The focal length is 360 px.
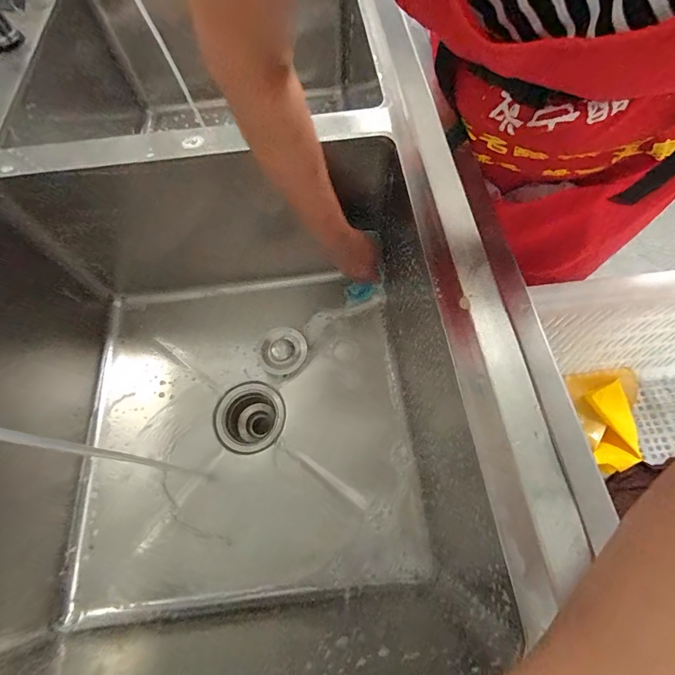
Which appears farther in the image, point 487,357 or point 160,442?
point 160,442

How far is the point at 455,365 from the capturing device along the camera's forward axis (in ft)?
1.025

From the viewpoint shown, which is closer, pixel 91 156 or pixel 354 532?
pixel 91 156

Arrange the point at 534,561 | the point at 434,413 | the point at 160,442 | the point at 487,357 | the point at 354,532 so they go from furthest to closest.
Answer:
the point at 160,442
the point at 354,532
the point at 434,413
the point at 487,357
the point at 534,561

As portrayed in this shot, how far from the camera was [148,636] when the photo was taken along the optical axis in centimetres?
45.8

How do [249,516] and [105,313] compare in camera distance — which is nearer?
[249,516]

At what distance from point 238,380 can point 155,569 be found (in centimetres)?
28.5

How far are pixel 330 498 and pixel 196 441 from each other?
228 millimetres

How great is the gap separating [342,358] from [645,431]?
0.673 m

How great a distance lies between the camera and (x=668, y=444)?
2.447 feet

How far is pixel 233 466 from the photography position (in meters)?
0.556

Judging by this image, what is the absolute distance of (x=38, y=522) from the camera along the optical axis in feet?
1.504

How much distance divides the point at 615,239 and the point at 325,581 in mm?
587

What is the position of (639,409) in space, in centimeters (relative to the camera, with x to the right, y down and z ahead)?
(64.8, 15.4, 77.5)

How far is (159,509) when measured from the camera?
1.737 feet

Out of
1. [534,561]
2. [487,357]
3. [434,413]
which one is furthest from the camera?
[434,413]

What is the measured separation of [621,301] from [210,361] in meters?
0.655

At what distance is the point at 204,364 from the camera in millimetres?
632

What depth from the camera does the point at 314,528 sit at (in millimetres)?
513

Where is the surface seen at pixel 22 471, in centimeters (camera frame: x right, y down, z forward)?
(-38.4, 16.4, 44.1)

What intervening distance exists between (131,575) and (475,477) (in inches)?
19.13

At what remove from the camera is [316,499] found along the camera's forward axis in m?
0.532

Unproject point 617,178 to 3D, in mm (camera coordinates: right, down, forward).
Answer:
(312, -177, 404)
